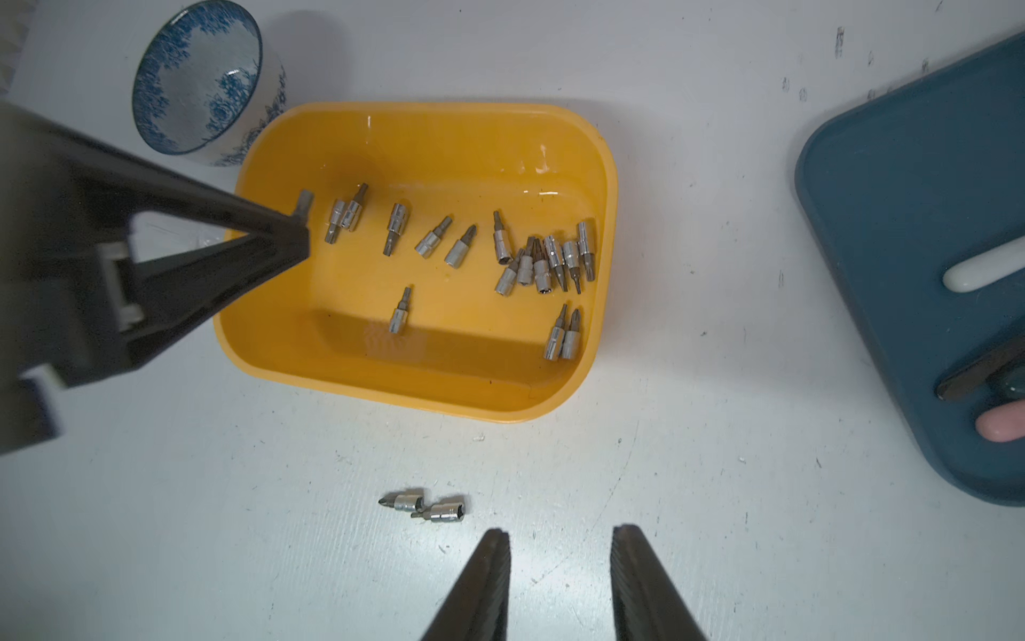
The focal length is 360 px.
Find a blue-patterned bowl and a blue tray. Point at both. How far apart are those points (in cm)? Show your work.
Blue-patterned bowl: at (208, 92), depth ≈ 30.4 cm
Blue tray: at (909, 179), depth ≈ 22.0 cm
Difference across the image ≈ 51.5 cm
Depth difference = 30.4 − 22.0 = 8.4 cm
Total distance = √(difference across the image² + depth difference²) = √(51.5² + 8.4²) = 52.2 cm
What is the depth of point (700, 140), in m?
0.249
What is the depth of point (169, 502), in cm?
28.4
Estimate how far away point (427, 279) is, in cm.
26.6
